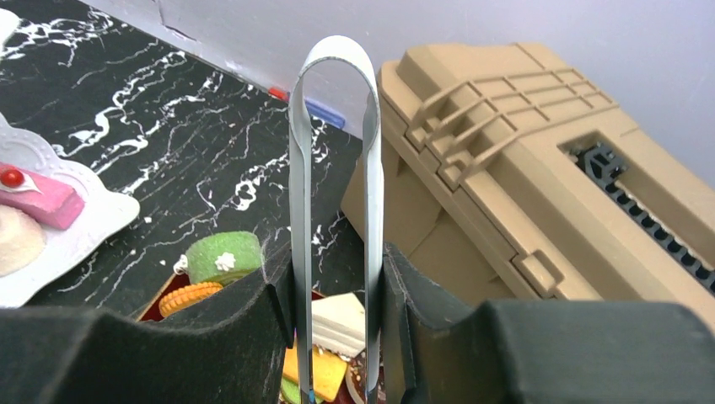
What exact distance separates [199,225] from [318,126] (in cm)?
22.7

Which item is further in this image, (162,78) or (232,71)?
(232,71)

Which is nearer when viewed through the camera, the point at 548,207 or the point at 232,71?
the point at 548,207

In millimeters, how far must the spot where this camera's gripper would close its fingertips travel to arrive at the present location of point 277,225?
256

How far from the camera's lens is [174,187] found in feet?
1.237

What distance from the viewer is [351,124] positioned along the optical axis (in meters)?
0.539

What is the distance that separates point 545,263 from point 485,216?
47 millimetres

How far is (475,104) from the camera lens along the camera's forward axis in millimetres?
251

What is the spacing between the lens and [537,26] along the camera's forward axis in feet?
1.323

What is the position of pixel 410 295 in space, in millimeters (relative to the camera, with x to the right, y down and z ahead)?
(12, 21, 87)

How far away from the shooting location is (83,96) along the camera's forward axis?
15.91 inches

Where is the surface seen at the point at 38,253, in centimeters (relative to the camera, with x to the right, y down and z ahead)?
(-25.7, 3.9, 29.0)

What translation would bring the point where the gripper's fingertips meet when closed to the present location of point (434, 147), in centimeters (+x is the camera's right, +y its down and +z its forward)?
(6.2, -5.9, 10.9)

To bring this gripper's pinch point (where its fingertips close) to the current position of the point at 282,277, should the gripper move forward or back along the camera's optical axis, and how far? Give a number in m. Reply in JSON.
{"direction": "back", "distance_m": 0.048}

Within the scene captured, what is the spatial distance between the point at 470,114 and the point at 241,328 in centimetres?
23.2

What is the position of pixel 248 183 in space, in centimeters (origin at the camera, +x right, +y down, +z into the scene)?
(-12.4, -2.5, 41.2)

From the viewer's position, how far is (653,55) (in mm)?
389

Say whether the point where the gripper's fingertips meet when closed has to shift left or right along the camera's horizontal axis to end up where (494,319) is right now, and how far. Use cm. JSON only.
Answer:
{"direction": "right", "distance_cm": 2.0}

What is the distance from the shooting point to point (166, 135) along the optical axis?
0.414 meters

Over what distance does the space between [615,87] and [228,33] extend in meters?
0.499

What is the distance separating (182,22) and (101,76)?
14.7 centimetres

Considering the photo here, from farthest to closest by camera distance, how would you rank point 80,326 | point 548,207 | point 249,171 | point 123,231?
point 249,171 → point 123,231 → point 548,207 → point 80,326

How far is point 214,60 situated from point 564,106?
46.0 cm

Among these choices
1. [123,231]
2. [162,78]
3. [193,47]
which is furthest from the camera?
[193,47]

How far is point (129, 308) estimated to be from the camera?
296mm

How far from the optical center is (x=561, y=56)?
1.367 ft
